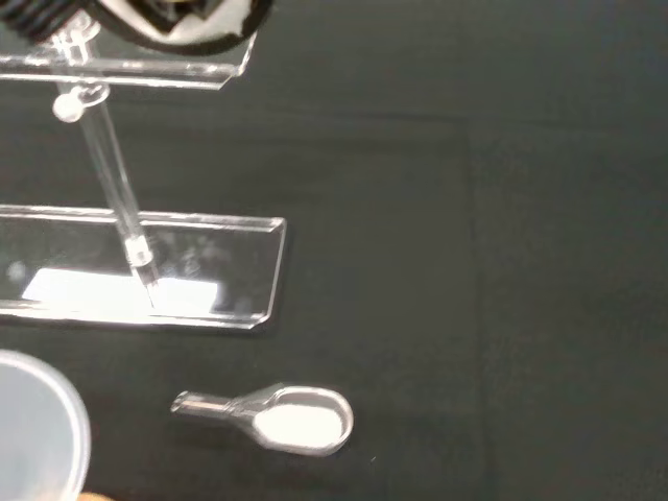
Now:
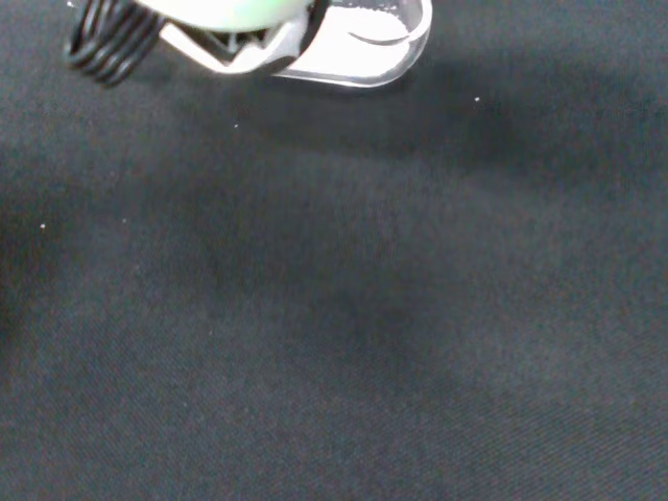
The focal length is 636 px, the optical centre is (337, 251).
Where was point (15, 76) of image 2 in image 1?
[140, 447]
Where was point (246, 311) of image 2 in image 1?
out of view
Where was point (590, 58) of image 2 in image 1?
[424, 431]
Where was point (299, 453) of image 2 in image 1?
out of view
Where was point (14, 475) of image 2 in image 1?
out of view
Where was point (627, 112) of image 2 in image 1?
[440, 463]
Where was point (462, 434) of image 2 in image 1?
out of view
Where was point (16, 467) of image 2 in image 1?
out of view
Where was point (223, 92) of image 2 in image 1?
[251, 454]
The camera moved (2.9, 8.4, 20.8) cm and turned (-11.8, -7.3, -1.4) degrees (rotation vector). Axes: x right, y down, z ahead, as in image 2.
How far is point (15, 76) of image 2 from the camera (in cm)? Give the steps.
Match in image 1: (140, 447)
Lens distortion: small
Without the rotation = (140, 447) rotated by (11.8, 7.3, 1.4) degrees = (229, 303)
Disparity in y = 303 − 76 = 227 px
Pixels from centre = 303 − 251 = 52 px
Depth = (focal length × move down − pixels from centre × move ahead) / disparity = (636 × 8.4 − 52 × 20.8) / 227 = (5342.4 − 1081.6) / 227 = 4260.8 / 227 = 18.8 cm
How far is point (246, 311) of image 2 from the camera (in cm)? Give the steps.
Match in image 1: out of view, so can't triangulate
Estimated depth ≈ 14.6 cm
